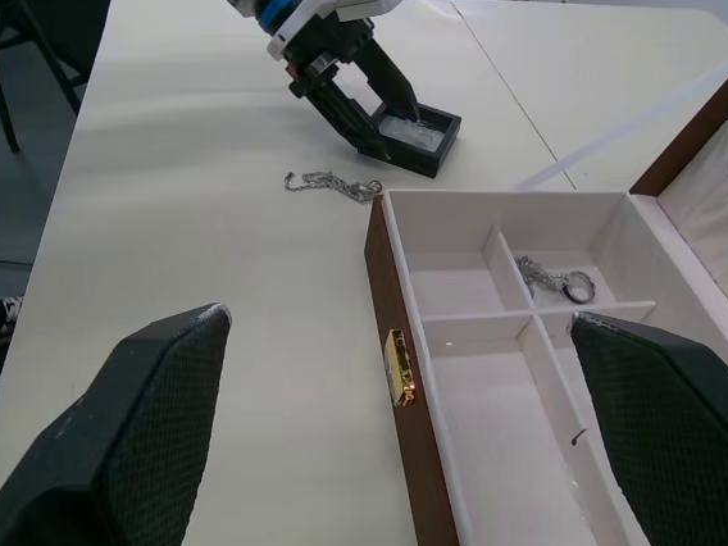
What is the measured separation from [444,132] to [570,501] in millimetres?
304

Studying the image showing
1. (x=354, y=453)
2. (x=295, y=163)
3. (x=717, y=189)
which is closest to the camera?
(x=354, y=453)

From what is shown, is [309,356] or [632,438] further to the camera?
[309,356]

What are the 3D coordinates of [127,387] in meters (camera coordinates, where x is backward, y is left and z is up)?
(-0.065, 0.031, -0.015)

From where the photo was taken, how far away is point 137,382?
66 millimetres

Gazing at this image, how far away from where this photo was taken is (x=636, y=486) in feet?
0.263

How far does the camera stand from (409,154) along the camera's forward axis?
403 millimetres

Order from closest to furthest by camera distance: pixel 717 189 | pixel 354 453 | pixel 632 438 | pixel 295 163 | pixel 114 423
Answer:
pixel 114 423 < pixel 632 438 < pixel 354 453 < pixel 717 189 < pixel 295 163

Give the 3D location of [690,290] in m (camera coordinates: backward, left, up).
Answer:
(-0.282, -0.185, -0.010)

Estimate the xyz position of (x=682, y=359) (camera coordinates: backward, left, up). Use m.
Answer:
(-0.073, -0.047, -0.013)

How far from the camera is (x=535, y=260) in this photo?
0.350 metres

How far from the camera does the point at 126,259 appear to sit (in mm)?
319

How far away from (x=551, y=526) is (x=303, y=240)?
0.223 meters

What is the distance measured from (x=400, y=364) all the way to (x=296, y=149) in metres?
0.233

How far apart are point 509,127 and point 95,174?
1.170 feet

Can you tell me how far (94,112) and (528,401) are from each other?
395mm

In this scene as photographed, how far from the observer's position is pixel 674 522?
70mm

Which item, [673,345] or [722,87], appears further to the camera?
[722,87]

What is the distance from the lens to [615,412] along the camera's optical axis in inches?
3.44

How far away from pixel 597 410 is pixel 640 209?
0.903 ft

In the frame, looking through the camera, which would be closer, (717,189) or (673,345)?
(673,345)

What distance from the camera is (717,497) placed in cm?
6.3

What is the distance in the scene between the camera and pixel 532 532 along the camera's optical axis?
23.4 centimetres
